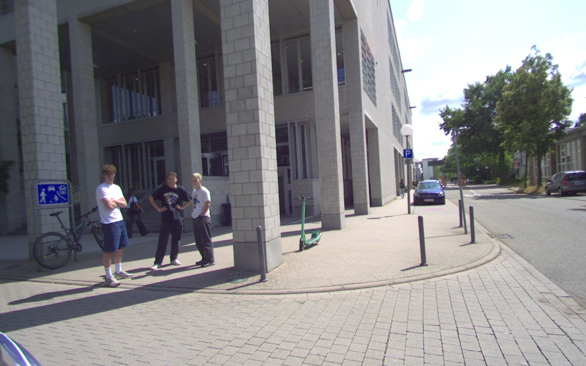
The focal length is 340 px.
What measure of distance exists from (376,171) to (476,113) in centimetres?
4264

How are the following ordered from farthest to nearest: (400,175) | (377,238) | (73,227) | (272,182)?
(400,175) > (377,238) > (73,227) > (272,182)

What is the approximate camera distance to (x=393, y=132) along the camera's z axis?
33.0m

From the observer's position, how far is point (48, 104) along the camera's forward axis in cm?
809

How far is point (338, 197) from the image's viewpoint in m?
10.8

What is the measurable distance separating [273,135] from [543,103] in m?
28.9

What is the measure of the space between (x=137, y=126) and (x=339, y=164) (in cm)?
1467

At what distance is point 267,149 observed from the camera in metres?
6.01

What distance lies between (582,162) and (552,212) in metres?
20.2

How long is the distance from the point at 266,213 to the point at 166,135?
1603cm

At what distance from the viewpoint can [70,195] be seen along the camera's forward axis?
7448 millimetres

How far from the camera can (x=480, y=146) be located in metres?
54.9

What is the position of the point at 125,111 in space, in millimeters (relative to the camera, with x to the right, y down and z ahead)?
(-10419, -4338, 21603)

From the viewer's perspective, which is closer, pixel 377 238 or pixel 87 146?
pixel 377 238

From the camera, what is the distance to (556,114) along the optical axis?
25.2m

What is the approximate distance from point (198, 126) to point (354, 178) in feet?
23.9

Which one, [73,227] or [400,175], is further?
[400,175]

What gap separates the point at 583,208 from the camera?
13442mm

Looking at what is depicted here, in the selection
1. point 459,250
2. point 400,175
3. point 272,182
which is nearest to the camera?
point 272,182

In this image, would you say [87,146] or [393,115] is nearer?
[87,146]

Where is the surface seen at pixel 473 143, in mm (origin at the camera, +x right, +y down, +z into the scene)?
(29046, -6140, 54747)

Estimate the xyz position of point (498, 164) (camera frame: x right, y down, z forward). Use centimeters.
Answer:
(4301, -364, 7137)

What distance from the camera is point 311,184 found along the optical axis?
16.8 meters
